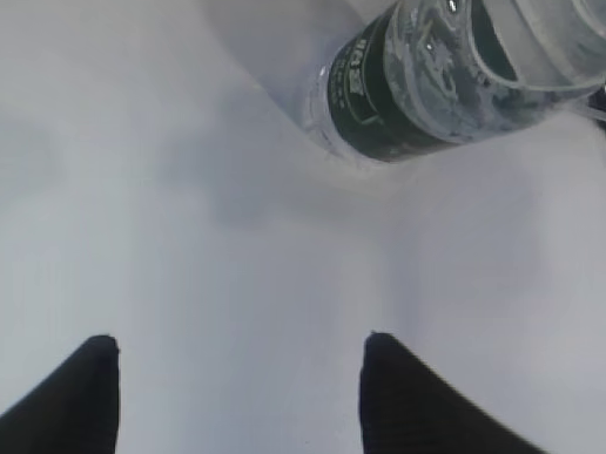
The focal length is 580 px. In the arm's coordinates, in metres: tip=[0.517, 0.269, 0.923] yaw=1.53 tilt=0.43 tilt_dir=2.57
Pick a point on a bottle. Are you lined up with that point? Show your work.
Bottle: pixel (442, 67)
Where the gripper would land: (164, 292)
Gap right in the image: about 0.073 m
Gap up in the image: about 0.080 m
Image right, in the arm's axes = (cos(yaw), sin(yaw)) = (cos(1.53), sin(1.53)) = (0.041, 0.999)
Image up, in the arm's axes = (-sin(yaw), cos(yaw)) = (-0.999, 0.041)
Move = gap right * image right + gap up * image up = 0.073 * (0.041, 0.999) + 0.080 * (-0.999, 0.041) = (-0.077, 0.076) m
Target = tip + move = (0.517, 0.269) + (-0.077, 0.076) = (0.440, 0.345) m
Length of the move = sqrt((-0.077)^2 + 0.076^2) = 0.108 m
Lined up (within 0.02 m)? 0.108 >= 0.02, so no
